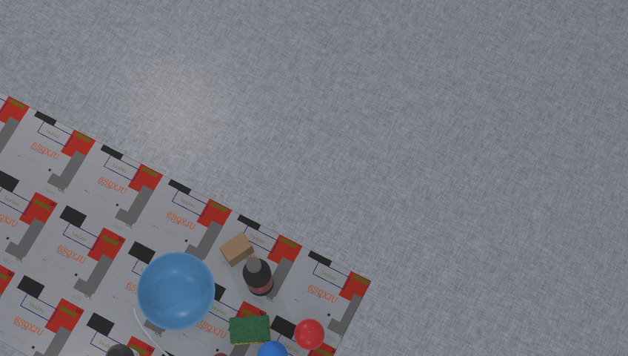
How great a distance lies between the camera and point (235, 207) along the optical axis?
3.210 meters

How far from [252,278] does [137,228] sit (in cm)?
35.8

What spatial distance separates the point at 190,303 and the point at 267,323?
0.185 m

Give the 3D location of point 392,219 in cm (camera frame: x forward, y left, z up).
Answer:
(319.4, -25.9, -13.6)

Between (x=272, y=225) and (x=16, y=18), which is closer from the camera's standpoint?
(x=272, y=225)

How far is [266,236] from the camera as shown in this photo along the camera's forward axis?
221.5 centimetres

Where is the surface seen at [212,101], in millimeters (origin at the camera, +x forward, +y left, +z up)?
(3312, 347, 261)

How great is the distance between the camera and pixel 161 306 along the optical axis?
7.105ft

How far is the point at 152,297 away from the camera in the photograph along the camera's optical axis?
2.159 m

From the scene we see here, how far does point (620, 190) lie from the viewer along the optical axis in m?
3.214

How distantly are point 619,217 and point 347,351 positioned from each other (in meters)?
1.002

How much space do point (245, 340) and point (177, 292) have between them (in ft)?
0.644

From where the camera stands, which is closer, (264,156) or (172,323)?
(172,323)

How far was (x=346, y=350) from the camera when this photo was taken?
3.080 meters

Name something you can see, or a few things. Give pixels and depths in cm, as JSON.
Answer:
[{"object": "box", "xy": [237, 249], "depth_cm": 213.6}, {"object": "sponge", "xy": [249, 329], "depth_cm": 212.2}]

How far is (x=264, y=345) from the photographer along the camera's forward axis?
2093mm

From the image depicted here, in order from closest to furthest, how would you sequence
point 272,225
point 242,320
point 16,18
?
point 242,320 < point 272,225 < point 16,18

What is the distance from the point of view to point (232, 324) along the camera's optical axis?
83.66 inches
